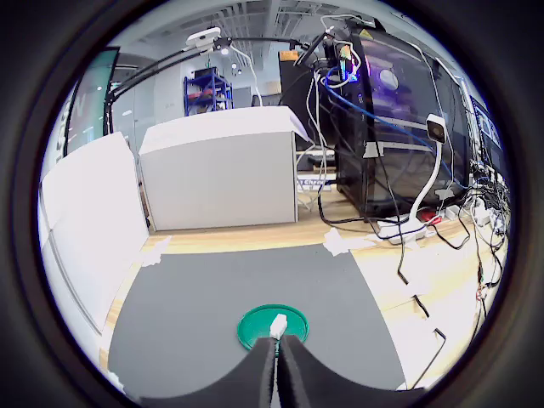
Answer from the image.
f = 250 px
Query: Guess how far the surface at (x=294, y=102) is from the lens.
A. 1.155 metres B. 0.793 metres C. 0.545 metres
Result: C. 0.545 metres
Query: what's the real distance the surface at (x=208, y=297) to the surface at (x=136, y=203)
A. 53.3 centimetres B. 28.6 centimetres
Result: B. 28.6 centimetres
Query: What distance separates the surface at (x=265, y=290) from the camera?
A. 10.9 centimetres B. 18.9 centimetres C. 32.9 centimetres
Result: C. 32.9 centimetres
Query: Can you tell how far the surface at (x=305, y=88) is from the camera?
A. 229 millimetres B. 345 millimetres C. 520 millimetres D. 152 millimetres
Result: C. 520 millimetres
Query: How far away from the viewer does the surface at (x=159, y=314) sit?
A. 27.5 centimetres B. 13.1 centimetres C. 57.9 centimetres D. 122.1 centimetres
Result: A. 27.5 centimetres
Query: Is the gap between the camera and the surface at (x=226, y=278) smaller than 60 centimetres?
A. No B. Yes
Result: B. Yes
